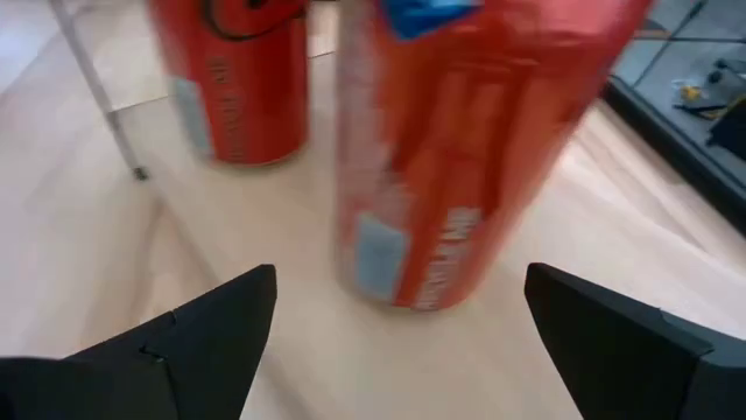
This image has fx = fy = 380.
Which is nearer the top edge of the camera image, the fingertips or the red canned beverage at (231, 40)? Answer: the red canned beverage at (231, 40)
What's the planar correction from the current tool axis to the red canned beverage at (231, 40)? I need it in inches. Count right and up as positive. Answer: [-2.5, 2.6]
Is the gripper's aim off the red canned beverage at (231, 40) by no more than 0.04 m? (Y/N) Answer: N
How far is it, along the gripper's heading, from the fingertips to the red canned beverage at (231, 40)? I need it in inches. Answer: 2.3
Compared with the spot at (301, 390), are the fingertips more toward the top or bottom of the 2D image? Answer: top
